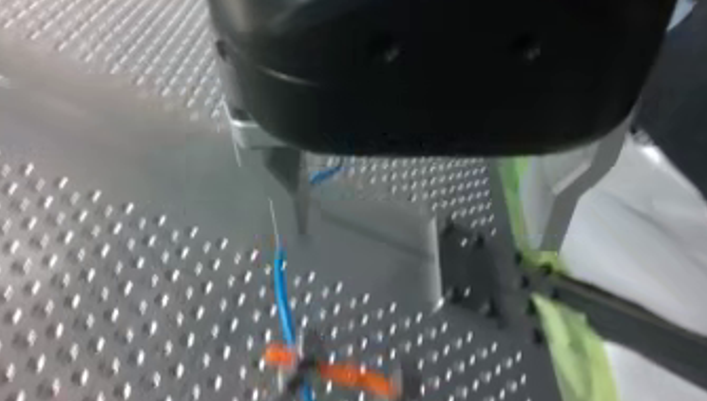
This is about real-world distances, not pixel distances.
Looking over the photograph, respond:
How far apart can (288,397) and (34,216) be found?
17.1 cm

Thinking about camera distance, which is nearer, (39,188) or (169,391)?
(169,391)

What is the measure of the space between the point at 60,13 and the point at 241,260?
10.87 inches

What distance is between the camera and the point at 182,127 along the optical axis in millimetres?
479

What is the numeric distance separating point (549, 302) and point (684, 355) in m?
0.148

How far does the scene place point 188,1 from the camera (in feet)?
2.095

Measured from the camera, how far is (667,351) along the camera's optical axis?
549mm

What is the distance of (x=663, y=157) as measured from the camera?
39.12 inches

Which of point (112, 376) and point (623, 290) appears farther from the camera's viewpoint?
point (623, 290)

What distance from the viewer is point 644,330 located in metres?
0.557

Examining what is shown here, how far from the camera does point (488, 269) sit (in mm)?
512

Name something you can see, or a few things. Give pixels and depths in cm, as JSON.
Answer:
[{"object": "orange-tabbed fork clip", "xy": [328, 374], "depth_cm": 36.4}]

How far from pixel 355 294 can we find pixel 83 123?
21.5 centimetres

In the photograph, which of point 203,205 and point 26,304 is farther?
point 203,205

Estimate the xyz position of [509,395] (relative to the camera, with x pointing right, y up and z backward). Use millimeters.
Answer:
(102, -127, -415)

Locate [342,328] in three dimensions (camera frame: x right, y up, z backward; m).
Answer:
(-0.006, -0.079, -0.396)

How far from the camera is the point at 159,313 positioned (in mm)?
346

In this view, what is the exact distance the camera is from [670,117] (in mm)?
1016
